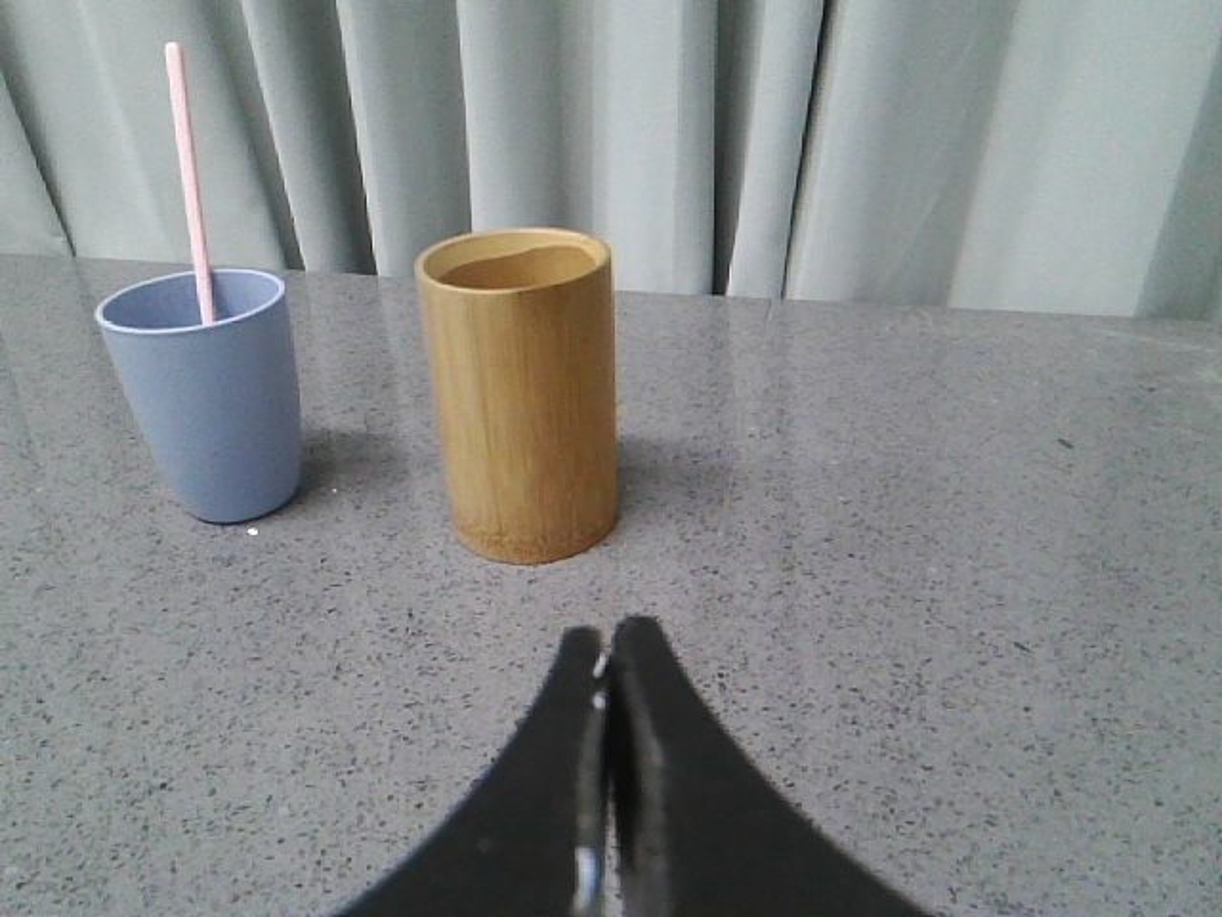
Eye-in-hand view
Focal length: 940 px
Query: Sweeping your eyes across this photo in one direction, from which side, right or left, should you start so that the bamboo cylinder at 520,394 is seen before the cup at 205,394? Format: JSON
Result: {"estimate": "right"}
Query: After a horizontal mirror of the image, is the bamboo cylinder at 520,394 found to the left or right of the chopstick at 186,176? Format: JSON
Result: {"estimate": "left"}
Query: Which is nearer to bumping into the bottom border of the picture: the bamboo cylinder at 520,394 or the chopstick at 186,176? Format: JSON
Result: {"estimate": "the bamboo cylinder"}
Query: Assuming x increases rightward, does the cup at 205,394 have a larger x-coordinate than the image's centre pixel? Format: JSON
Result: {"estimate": "no"}
